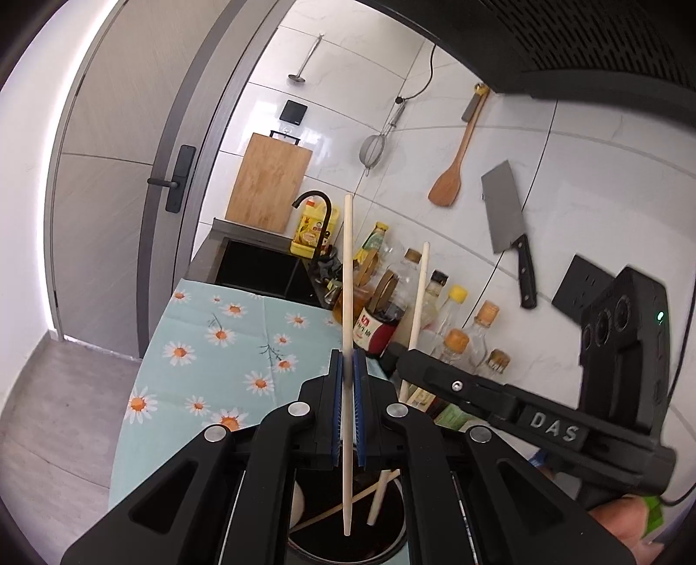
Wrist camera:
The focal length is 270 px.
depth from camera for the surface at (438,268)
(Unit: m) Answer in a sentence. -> The distance from the camera to the surface at (438,268) is 0.584 meters.
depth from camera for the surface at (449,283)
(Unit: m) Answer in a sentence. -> The distance from the camera to the surface at (449,283) is 0.547 meters.
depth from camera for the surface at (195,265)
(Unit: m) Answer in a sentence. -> The distance from the camera to the surface at (195,265) is 0.668 meters.
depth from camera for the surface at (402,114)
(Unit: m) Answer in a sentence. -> The distance from the camera to the surface at (402,114) is 0.880 meters.
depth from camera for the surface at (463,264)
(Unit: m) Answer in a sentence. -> The distance from the camera to the surface at (463,264) is 0.523 meters.
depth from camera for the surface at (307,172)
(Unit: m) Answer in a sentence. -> The distance from the camera to the surface at (307,172) is 1.017 meters.
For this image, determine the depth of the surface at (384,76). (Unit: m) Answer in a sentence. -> Judging by eye, the surface at (384,76) is 0.885 meters from the camera.
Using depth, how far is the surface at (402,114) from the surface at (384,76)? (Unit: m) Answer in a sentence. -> The distance separating the surface at (402,114) and the surface at (384,76) is roughly 0.245 meters.
